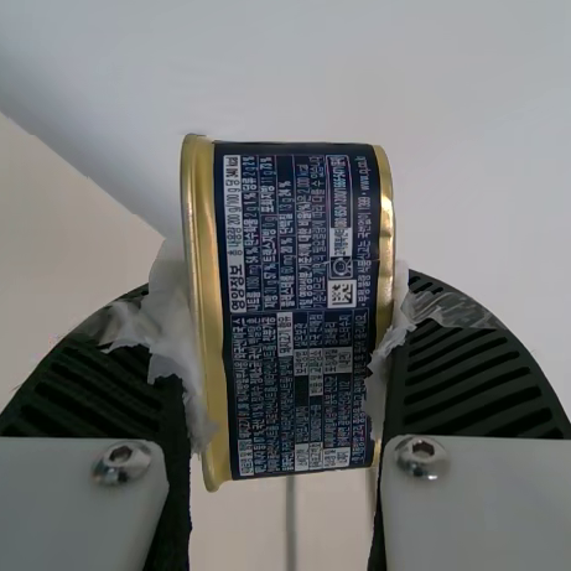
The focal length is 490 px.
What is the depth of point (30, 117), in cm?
54.8
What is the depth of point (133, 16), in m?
0.48
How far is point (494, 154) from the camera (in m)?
0.63
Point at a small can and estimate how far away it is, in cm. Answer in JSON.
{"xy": [289, 223], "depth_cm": 10.5}
